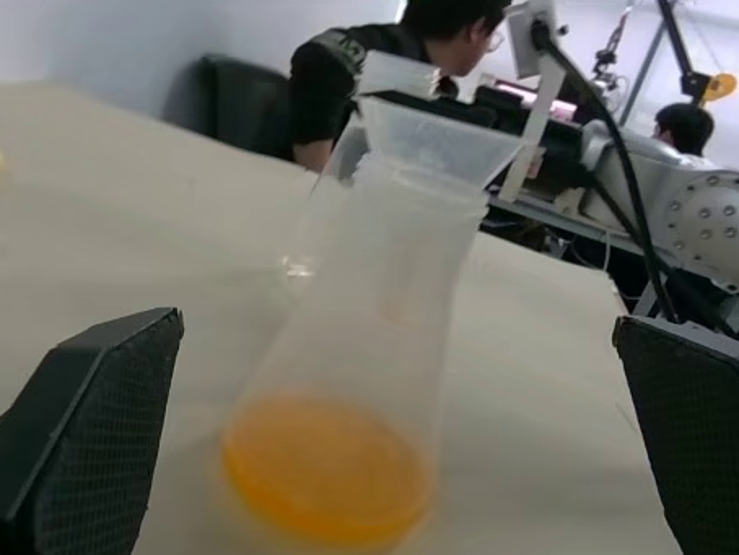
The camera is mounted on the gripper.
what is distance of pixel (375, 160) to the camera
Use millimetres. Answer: Roughly 200 millimetres.
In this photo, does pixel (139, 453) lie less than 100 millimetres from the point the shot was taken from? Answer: Yes
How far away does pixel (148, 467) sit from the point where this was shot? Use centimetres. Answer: Approximately 8.5 centimetres.
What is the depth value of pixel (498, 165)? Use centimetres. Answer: Close to 19.4 centimetres.
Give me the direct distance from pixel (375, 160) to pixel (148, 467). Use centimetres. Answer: My estimate is 13.5 centimetres.
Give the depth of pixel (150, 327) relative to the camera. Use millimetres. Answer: Looks like 87 millimetres.
